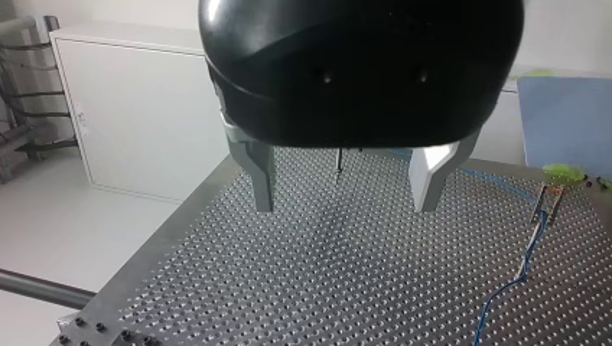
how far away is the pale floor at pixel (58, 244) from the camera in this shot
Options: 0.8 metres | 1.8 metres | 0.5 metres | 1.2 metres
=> 1.8 metres
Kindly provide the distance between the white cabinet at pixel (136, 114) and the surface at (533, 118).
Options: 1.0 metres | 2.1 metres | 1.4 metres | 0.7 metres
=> 1.4 metres
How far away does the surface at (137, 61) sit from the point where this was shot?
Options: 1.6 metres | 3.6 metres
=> 1.6 metres
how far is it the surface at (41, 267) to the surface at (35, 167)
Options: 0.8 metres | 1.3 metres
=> 0.8 metres
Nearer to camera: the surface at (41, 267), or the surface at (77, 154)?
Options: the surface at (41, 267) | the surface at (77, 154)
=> the surface at (41, 267)
